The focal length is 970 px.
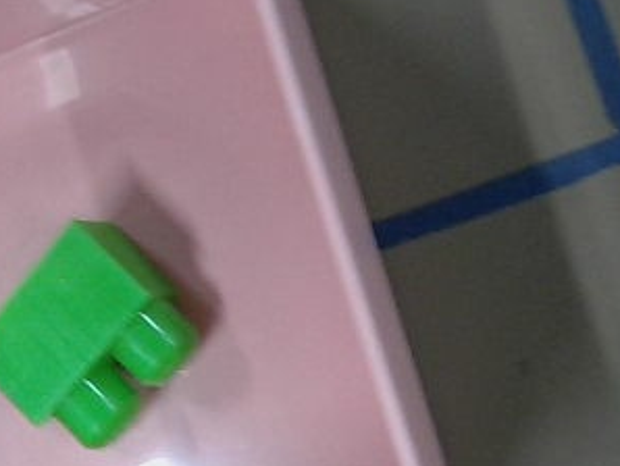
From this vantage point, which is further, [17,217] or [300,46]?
[17,217]

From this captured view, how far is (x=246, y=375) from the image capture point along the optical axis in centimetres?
34.0

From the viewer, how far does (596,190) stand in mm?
317

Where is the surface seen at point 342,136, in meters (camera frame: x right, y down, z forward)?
(0.011, -0.033, 0.334)

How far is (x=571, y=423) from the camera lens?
12.51 inches

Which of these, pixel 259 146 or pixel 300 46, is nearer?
pixel 300 46

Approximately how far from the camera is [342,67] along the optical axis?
33.5 cm

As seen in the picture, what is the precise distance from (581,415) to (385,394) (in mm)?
111

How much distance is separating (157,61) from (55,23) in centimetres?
4.0

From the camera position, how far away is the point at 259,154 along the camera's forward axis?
0.34 m

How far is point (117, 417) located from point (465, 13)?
0.584 feet

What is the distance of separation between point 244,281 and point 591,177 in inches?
4.75

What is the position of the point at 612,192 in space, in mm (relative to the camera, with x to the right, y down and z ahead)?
(96, -13, 316)

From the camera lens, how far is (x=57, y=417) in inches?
12.70

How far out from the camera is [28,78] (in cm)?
35.9

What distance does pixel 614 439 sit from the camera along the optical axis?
315 millimetres

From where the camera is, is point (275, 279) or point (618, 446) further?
point (275, 279)

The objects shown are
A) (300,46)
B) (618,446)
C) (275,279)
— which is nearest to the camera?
(300,46)

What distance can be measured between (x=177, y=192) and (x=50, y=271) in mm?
55

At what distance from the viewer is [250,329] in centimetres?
34.0

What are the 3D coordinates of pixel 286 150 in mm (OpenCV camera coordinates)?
(-9, -28, 338)

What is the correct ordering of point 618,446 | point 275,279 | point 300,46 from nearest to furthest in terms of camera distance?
1. point 300,46
2. point 618,446
3. point 275,279

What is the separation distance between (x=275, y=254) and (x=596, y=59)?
0.12 m
